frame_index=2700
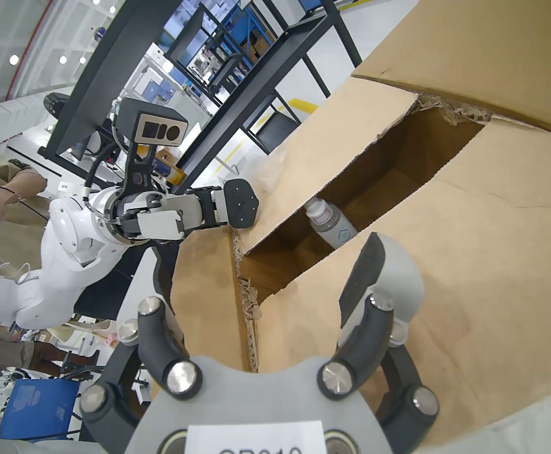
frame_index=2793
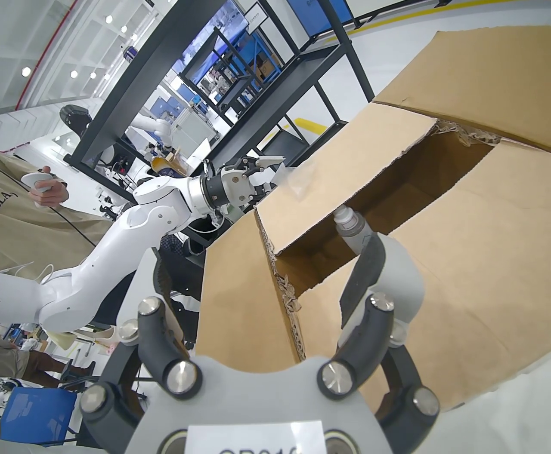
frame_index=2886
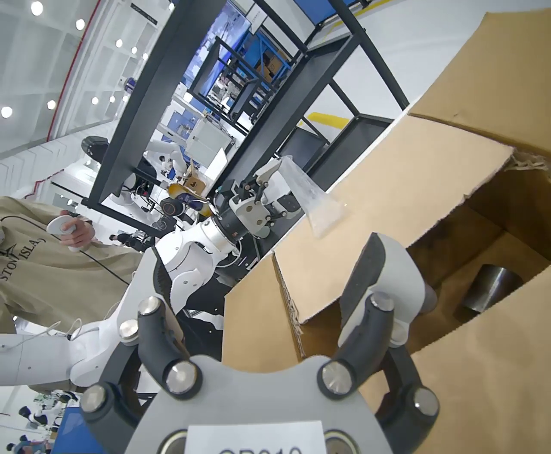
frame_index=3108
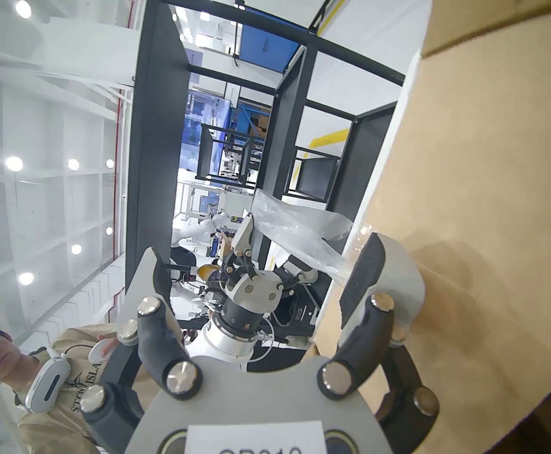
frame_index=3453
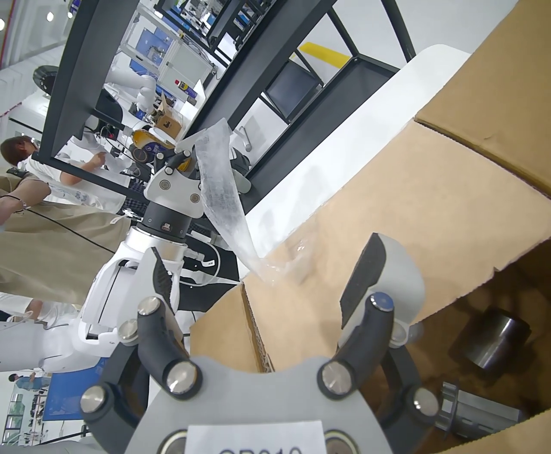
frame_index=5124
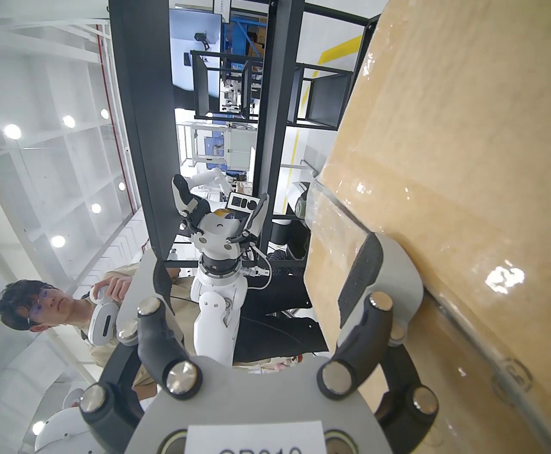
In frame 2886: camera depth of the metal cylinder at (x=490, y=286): 20.9 centimeters.
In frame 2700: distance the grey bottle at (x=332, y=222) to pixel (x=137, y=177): 22.3 centimeters.
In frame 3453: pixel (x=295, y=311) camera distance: 19.1 centimeters.
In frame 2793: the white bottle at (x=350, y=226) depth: 26.6 centimeters.
